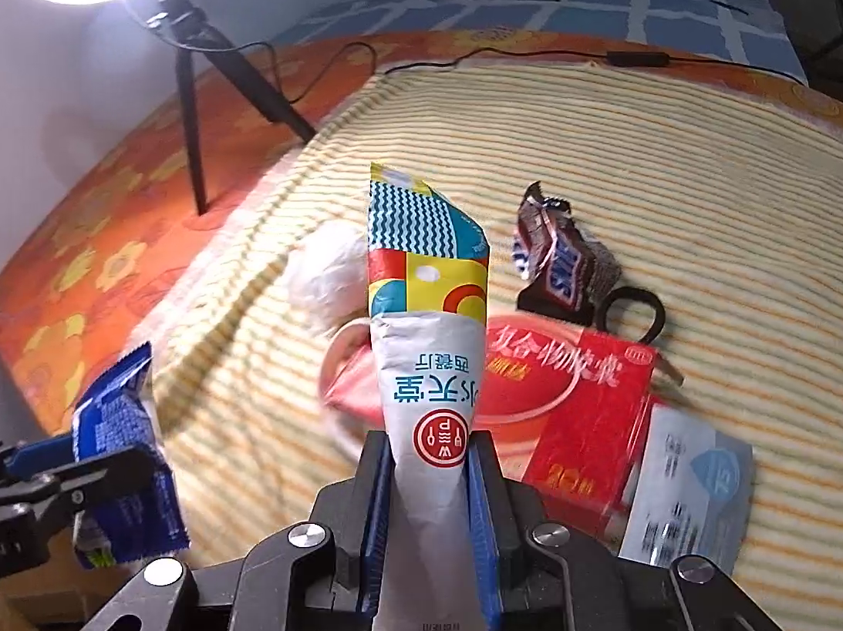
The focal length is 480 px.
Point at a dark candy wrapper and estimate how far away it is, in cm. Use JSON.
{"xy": [557, 266], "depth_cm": 22.5}
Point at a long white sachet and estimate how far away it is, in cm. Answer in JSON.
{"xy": [429, 427], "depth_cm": 11.4}
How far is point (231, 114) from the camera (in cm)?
54.0
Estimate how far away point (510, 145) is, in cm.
32.9
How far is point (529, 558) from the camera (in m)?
0.076
